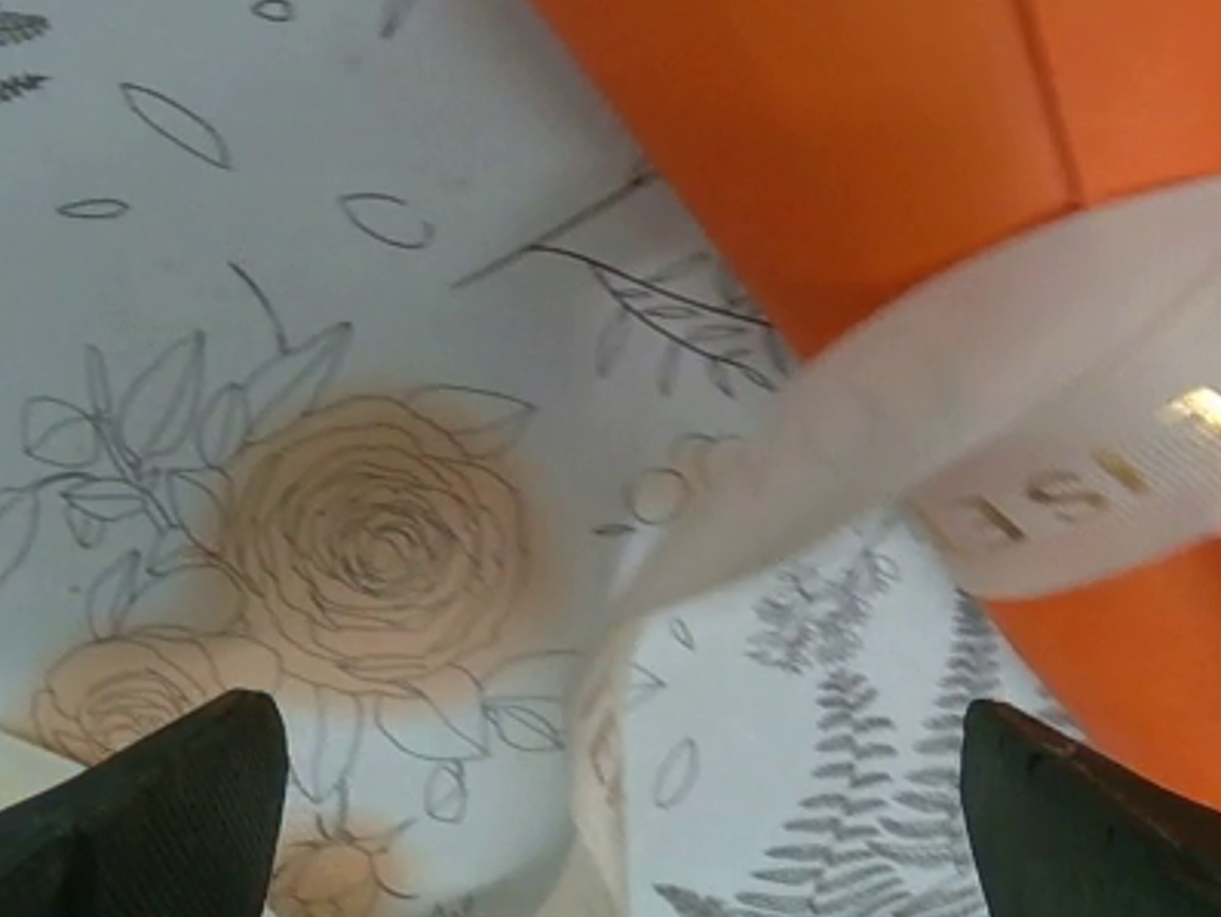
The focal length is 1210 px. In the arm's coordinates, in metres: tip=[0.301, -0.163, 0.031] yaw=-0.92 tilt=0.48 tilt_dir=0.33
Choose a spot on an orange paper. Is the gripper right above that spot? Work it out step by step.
Orange paper: at (888, 47)
Going straight down, the gripper lands at: (593, 637)
Offset right in the image ≈ 0.023 m
Offset up in the image ≈ 0.077 m
Image right, in the arm's axes = (cos(yaw), sin(yaw)) = (cos(-0.92), sin(-0.92)) = (0.606, -0.796)
Image up, in the arm's axes = (-sin(yaw), cos(yaw)) = (0.796, 0.606)
Move = offset right · image right + offset up · image up = 0.023 · (0.606, -0.796) + 0.077 · (0.796, 0.606) = (0.075, 0.028) m
Goal = tip + move = (0.301, -0.163) + (0.075, 0.028) = (0.376, -0.135) m
Length of the move = √(0.075² + 0.028²) = 0.080 m
Lined up (within 0.02 m)? 0.080 ≥ 0.02, so no
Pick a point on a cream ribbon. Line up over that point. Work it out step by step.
Cream ribbon: at (1093, 397)
Going straight down, the gripper lands at: (593, 637)
Offset right in the image ≈ 0.048 m
Offset up in the image ≈ 0.044 m
Image right, in the arm's axes = (cos(yaw), sin(yaw)) = (cos(-0.92), sin(-0.92)) = (0.606, -0.796)
Image up, in the arm's axes = (-sin(yaw), cos(yaw)) = (0.796, 0.606)
Move = offset right · image right + offset up · image up = 0.048 · (0.606, -0.796) + 0.044 · (0.796, 0.606) = (0.064, -0.012) m
Goal = tip + move = (0.301, -0.163) + (0.064, -0.012) = (0.365, -0.175) m
Length of the move = √(0.064² + (-0.012)²) = 0.065 m
Lined up before moving (within 0.02 m)? 0.065 ≥ 0.02, so no
